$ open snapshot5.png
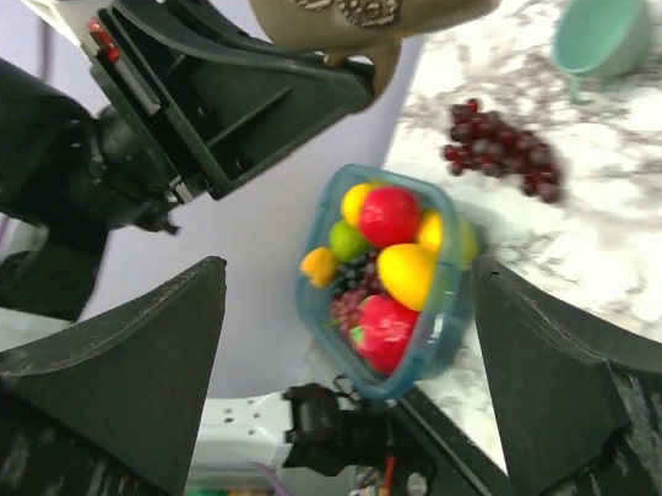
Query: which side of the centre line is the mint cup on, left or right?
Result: right
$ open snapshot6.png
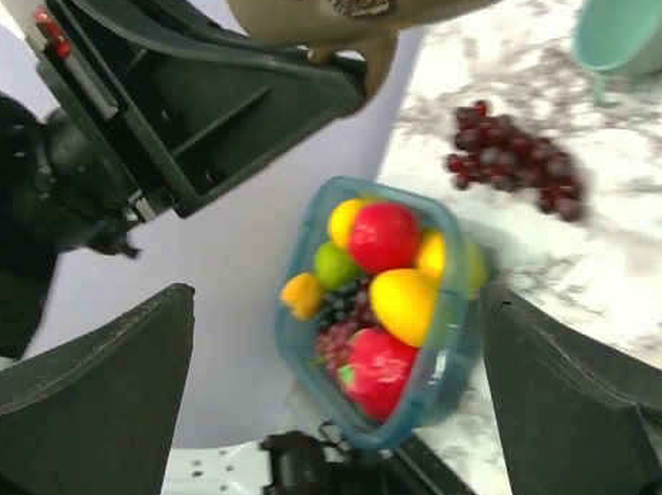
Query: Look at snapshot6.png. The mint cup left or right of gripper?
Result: right
